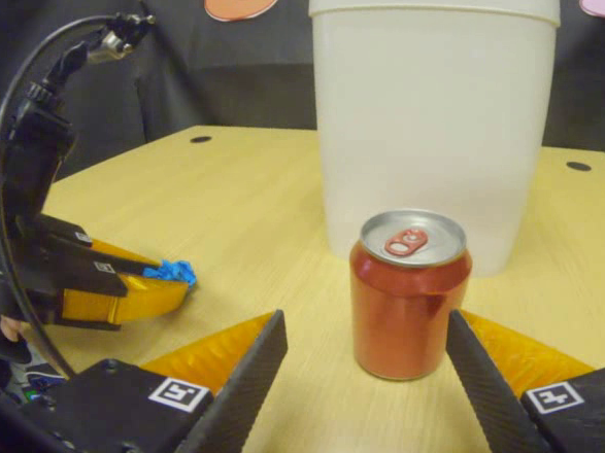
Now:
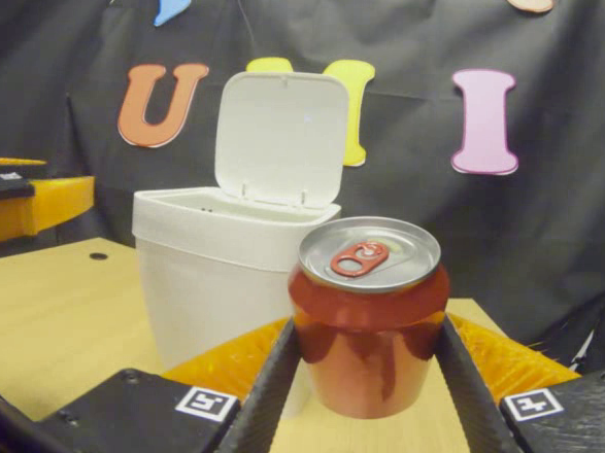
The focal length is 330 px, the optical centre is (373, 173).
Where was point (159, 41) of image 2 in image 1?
out of view
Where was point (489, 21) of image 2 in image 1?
out of view
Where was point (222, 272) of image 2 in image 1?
[468, 21]
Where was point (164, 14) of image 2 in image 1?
out of view
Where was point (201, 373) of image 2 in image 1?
on the gripper
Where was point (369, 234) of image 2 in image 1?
moved
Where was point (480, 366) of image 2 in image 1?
on the gripper
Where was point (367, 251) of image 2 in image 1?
moved
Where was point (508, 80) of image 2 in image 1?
out of view
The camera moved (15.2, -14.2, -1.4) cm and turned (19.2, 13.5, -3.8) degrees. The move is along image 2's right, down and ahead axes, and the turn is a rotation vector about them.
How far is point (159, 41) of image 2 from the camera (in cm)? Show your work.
In image 1: out of view, so can't triangulate
Depth ~ 83.6 cm
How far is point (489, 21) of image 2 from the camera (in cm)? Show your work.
In image 1: out of view, so can't triangulate
Depth ~ 79.8 cm
